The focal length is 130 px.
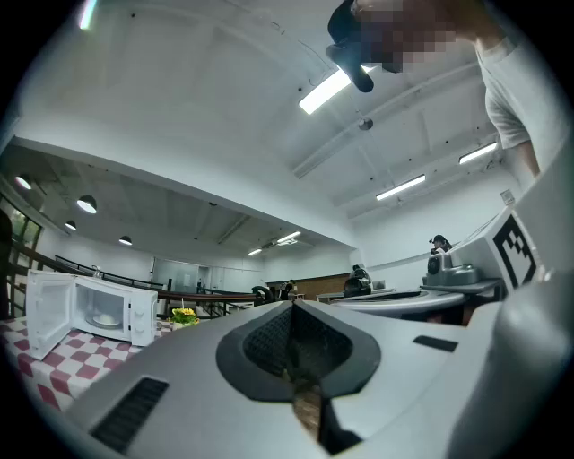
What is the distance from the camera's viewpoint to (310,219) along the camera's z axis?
2.750 metres

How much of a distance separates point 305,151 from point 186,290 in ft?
21.424

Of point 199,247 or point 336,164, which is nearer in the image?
point 336,164

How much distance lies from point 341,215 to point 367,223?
3.280 feet

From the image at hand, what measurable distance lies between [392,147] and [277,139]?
2313 millimetres

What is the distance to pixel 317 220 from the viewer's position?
2892 millimetres

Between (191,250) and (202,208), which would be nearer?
(202,208)

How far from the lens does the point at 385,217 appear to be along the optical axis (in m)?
3.620

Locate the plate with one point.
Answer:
(105, 318)

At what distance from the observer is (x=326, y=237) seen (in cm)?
302.4

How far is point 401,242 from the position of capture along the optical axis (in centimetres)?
315.3

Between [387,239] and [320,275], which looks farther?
[320,275]

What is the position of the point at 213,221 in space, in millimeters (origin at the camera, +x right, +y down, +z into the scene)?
(-2471, -333, 4113)

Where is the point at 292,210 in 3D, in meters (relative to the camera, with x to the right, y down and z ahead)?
(0.085, -0.401, 2.464)

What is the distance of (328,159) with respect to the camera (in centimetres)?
257.2

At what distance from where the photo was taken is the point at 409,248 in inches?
116.46

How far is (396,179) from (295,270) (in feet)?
15.825

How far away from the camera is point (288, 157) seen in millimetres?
2625
